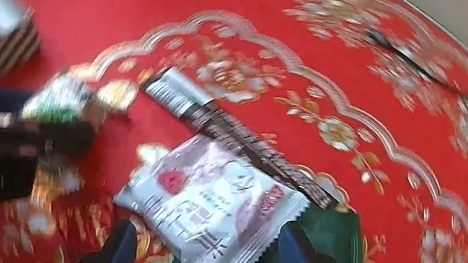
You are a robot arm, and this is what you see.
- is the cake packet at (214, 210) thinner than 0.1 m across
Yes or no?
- yes
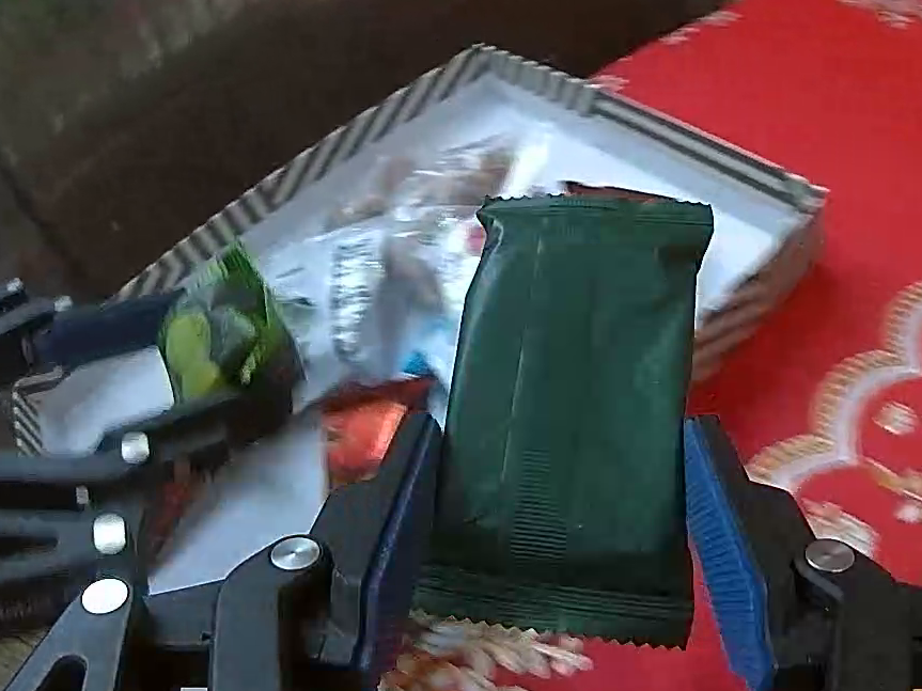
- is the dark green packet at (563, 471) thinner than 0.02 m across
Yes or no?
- no
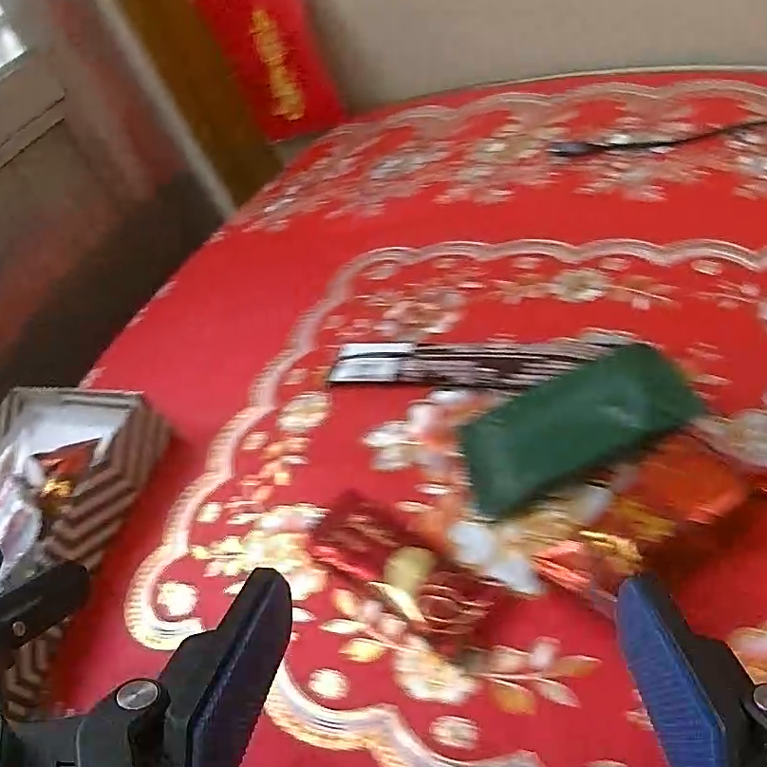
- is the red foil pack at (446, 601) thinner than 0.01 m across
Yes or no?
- no
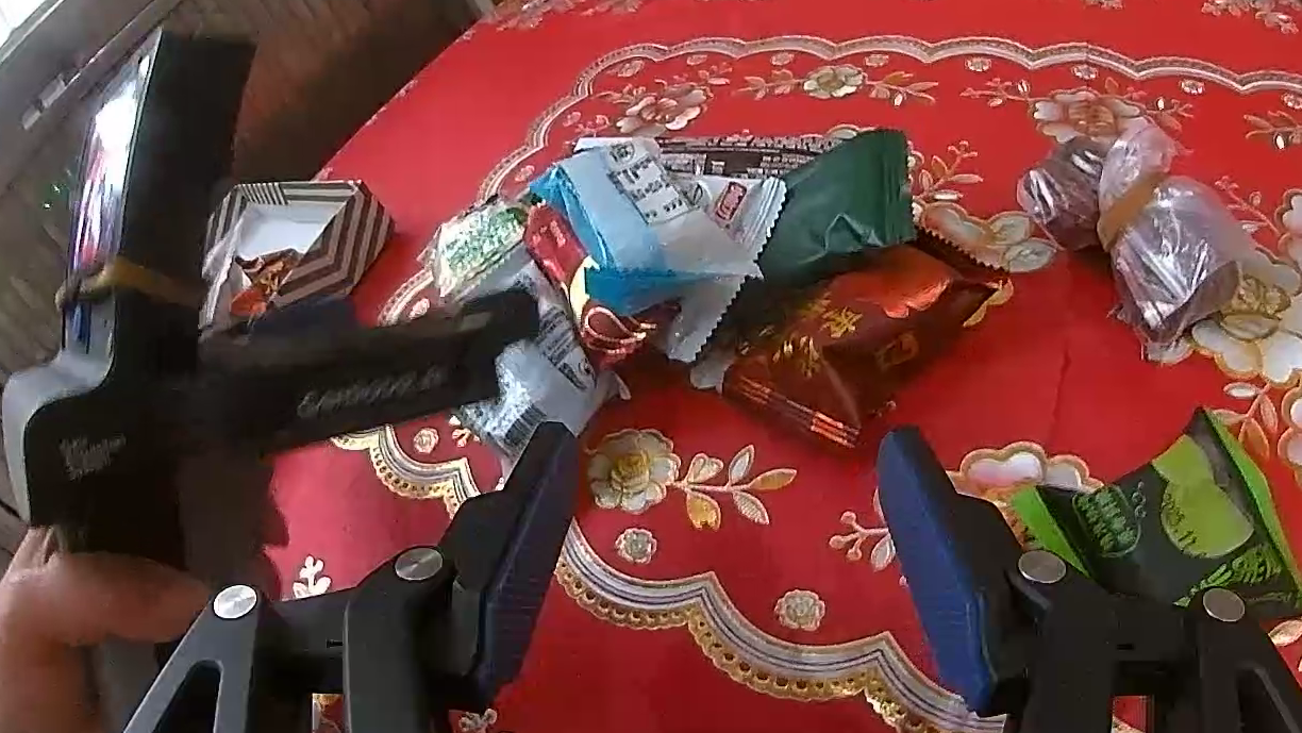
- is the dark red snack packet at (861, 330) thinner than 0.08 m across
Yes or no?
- yes
